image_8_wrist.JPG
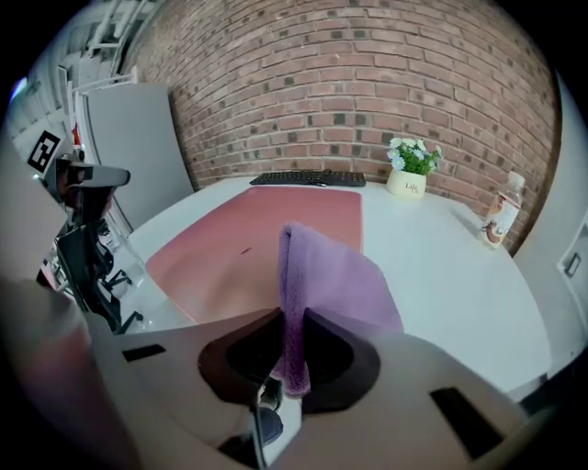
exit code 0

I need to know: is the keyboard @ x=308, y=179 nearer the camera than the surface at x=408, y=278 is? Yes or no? no
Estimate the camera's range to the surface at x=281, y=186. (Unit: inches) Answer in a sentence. The surface at x=281, y=186 sits about 18.5 inches away.
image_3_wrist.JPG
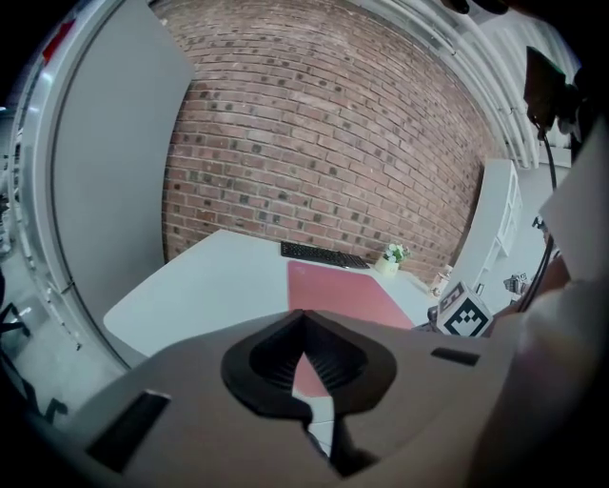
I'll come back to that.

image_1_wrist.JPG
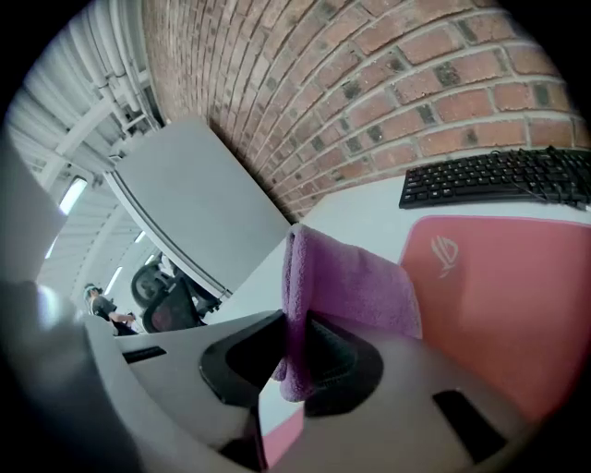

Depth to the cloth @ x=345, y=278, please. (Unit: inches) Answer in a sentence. It's about 4.4 inches away.
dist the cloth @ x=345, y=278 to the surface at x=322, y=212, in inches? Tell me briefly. Around 12.8 inches.
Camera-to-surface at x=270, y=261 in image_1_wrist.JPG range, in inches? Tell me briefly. Maybe 15.3 inches.
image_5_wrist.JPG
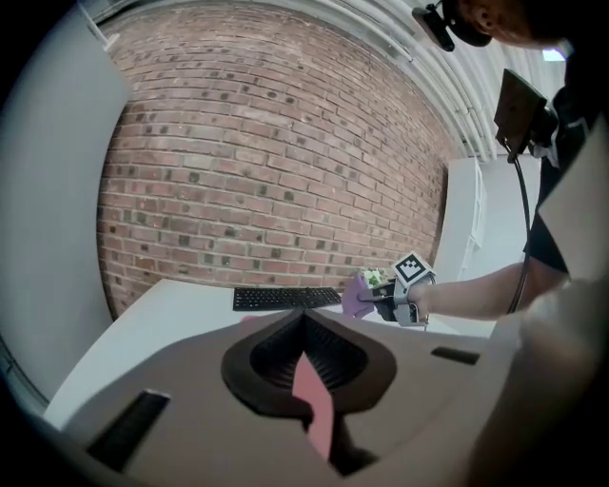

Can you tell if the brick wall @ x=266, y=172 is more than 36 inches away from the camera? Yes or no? no
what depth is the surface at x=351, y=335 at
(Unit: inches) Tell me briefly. Approximately 2.6 inches.
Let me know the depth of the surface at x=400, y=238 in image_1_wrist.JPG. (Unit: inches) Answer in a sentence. I'd say 6.5 inches.
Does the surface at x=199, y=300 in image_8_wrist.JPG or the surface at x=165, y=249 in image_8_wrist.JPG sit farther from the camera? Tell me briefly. Looks like the surface at x=165, y=249 in image_8_wrist.JPG.
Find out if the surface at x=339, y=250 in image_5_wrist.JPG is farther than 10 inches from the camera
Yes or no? yes
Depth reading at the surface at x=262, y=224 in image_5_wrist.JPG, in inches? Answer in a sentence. It's roughly 20.9 inches from the lens.
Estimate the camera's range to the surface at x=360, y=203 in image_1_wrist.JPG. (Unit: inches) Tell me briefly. 11.9 inches or so.
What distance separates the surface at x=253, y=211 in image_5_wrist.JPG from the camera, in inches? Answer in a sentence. The camera is 20.2 inches from the surface at x=253, y=211 in image_5_wrist.JPG.
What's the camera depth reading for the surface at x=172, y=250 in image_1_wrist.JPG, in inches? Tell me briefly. Close to 18.9 inches.
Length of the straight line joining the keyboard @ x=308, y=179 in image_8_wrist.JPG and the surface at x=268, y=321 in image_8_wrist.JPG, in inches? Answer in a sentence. The distance is about 18.3 inches.
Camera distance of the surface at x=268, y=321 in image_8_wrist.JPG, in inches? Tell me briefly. About 3.1 inches from the camera.
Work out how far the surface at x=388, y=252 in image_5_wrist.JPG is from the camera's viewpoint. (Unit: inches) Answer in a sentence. It's roughly 31.5 inches from the lens.
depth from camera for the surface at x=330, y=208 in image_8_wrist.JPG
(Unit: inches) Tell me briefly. About 12.2 inches.
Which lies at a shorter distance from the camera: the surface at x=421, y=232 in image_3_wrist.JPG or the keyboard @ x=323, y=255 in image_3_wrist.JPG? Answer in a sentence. The nearer one is the keyboard @ x=323, y=255 in image_3_wrist.JPG.
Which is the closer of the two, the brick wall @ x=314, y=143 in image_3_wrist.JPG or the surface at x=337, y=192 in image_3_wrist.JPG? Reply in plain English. The brick wall @ x=314, y=143 in image_3_wrist.JPG, by the look of it.
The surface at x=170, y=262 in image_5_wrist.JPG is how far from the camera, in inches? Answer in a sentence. Its depth is about 17.2 inches.
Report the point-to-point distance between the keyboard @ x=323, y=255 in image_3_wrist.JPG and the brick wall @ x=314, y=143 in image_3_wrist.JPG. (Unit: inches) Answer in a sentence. I'd say 20.1 inches.
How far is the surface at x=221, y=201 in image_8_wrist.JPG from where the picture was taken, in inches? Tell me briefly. Looks like 16.8 inches.
